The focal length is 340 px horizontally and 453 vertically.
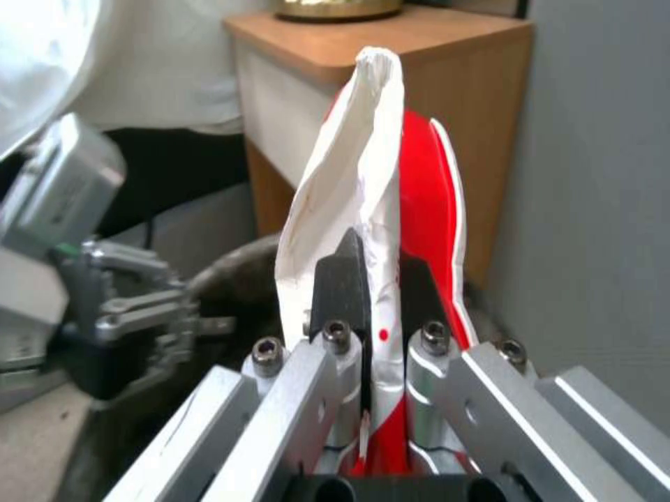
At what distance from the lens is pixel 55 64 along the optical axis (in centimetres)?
45.3

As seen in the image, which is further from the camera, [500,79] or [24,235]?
[500,79]

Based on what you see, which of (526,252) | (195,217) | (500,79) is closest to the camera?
(500,79)

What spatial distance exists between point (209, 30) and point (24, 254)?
49.9 centimetres

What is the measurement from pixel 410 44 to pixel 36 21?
0.455 meters

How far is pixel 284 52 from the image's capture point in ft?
1.119

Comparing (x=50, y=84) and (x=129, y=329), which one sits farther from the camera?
(x=50, y=84)

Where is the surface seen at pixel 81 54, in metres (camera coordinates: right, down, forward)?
(-0.353, -0.203, 0.466)

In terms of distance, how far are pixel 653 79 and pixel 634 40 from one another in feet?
0.121

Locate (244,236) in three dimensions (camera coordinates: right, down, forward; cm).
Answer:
(-21.1, -2.3, 78.6)

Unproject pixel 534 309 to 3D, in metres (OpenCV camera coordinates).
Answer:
(0.334, 0.075, 0.561)

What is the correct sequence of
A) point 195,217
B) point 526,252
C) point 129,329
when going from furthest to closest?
point 195,217, point 526,252, point 129,329

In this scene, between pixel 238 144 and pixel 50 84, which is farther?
pixel 238 144

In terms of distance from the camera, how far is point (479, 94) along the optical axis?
42.5 cm

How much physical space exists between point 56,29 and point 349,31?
0.381 m

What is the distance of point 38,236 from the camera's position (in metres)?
0.200

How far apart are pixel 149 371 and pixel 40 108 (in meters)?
0.432

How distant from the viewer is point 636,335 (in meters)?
0.431

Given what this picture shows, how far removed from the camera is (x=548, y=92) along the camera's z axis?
1.476 feet

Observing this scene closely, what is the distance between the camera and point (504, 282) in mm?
604

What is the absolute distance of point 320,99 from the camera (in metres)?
0.330

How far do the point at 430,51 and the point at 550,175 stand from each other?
247 millimetres

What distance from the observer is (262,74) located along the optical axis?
46.0 centimetres
